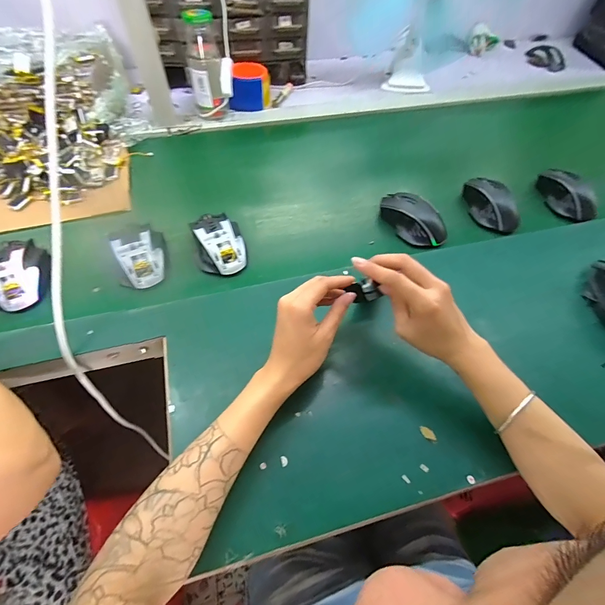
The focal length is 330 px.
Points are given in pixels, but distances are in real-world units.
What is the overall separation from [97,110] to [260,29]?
363 millimetres

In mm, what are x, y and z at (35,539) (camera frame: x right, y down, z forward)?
(-353, 313, 438)

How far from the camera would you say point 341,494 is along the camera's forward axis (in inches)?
13.30

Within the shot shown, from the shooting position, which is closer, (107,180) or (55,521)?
(55,521)

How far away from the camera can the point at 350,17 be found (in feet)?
3.663

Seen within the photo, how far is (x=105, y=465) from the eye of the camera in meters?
0.765

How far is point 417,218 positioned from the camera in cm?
50.3

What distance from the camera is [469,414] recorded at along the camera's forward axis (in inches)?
14.51

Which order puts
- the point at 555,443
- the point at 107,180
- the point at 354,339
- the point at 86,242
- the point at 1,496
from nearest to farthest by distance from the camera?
the point at 1,496 < the point at 555,443 < the point at 354,339 < the point at 86,242 < the point at 107,180

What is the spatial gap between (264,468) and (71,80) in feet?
2.339

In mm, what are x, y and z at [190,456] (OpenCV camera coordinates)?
(-103, 141, 305)

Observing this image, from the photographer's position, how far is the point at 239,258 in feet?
1.571

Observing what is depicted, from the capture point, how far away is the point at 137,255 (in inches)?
17.98

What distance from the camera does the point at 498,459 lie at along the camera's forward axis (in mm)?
351

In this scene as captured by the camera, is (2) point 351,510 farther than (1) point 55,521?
No

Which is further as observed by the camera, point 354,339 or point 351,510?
point 354,339

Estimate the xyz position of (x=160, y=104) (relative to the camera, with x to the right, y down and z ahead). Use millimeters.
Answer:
(-270, -376, 629)

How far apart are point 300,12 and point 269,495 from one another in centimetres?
84.2

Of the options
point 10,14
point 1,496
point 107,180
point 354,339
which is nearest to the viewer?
point 1,496

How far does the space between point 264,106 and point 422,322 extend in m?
0.629

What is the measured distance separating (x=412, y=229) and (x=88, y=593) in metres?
0.541

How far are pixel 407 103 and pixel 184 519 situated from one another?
3.029 feet

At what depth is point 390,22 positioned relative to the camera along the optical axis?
1.011m
